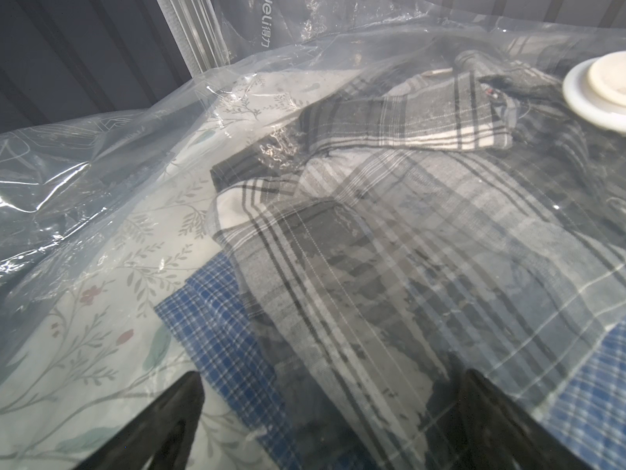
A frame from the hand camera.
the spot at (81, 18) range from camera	263 mm.
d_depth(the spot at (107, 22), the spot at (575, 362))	195 mm.
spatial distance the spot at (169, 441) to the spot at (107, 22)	372 mm.
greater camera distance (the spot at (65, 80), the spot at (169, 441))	The spot at (65, 80).
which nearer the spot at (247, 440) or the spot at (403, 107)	The spot at (247, 440).
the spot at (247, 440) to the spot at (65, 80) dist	323 mm.
